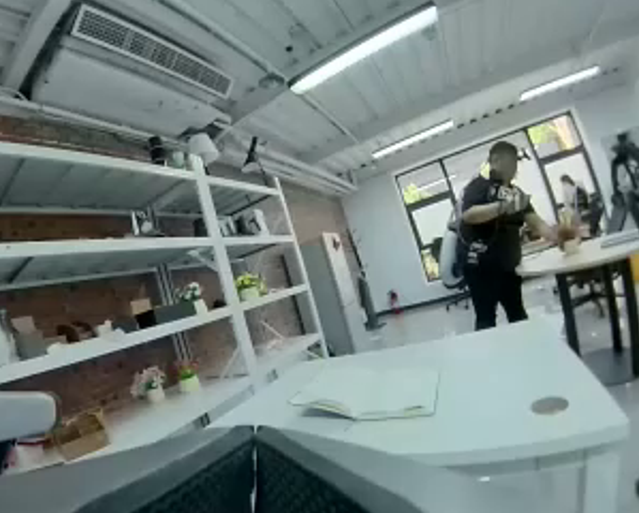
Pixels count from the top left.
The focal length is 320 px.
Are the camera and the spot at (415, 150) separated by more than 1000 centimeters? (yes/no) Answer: no
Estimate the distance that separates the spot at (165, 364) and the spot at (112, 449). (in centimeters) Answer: Approximately 100.9 centimeters.
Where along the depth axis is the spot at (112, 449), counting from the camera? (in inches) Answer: 37.3 inches or so.
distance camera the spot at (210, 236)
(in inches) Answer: 71.3 inches.
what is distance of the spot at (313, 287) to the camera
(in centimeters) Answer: Close to 356.5 centimeters.
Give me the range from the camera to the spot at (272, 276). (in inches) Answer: About 139.1 inches from the camera.
